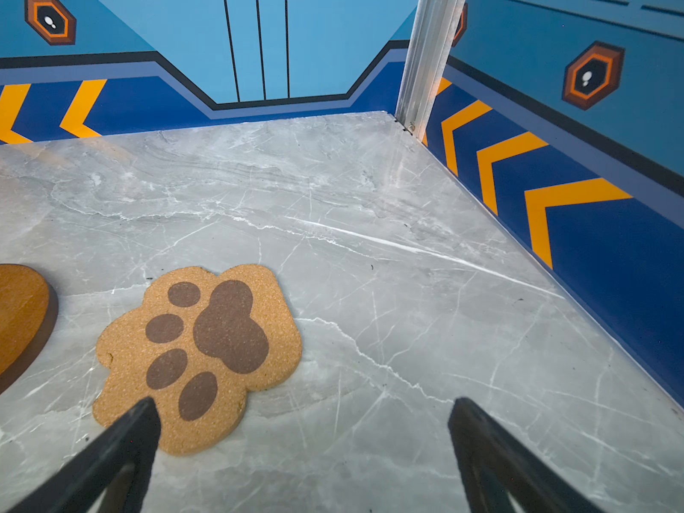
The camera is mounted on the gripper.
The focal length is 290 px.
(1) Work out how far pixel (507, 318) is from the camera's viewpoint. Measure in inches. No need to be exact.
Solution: 9 inches
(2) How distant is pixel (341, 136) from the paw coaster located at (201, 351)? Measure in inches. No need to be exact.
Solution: 12 inches
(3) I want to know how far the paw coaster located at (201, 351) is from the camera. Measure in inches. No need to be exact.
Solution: 7 inches
